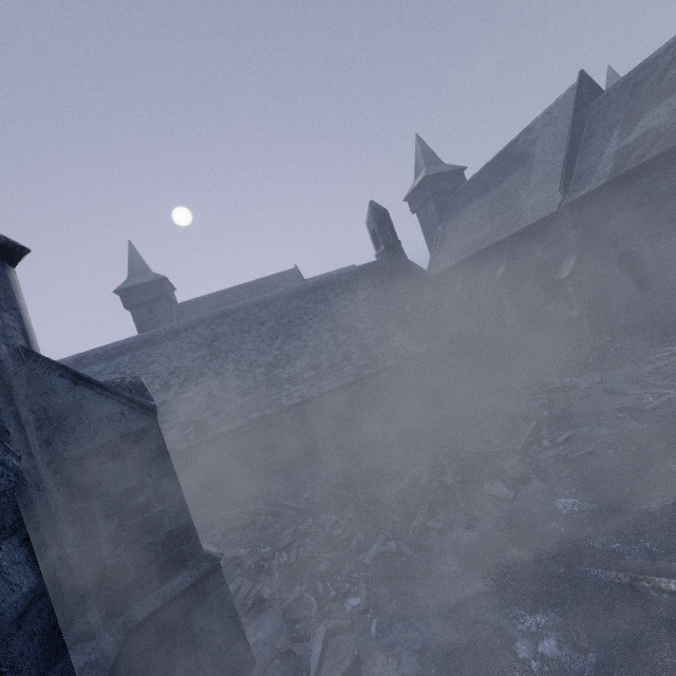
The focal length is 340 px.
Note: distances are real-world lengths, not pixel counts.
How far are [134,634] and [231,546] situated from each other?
5479 millimetres

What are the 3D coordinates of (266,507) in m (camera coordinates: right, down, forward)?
(-2.39, 5.69, 11.34)

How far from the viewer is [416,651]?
5137 millimetres

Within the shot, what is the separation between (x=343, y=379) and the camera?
15.6 metres

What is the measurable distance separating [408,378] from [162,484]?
12.8 metres

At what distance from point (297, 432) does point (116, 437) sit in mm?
10517

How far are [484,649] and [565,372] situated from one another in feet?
40.6

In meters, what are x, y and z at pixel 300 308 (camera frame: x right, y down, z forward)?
(-2.23, -1.73, 20.12)

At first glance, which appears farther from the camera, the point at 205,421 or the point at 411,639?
the point at 205,421

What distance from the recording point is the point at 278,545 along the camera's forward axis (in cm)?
850

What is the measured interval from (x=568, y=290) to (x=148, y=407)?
18.4 m

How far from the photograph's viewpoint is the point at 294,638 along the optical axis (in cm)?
604

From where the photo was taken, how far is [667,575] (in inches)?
178

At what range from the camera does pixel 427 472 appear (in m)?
9.08

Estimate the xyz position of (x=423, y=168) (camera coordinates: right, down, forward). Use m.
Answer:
(7.69, -15.33, 30.56)

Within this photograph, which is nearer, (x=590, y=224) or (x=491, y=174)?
(x=590, y=224)

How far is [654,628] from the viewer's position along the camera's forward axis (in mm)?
4164

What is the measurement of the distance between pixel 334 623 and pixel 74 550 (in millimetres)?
4378

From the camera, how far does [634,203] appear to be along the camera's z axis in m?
14.1

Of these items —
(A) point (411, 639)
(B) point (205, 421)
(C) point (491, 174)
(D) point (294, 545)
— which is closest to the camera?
(A) point (411, 639)

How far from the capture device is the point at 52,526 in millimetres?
3938

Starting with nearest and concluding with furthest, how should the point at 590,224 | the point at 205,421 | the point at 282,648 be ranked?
1. the point at 282,648
2. the point at 205,421
3. the point at 590,224

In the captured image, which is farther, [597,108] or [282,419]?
[597,108]
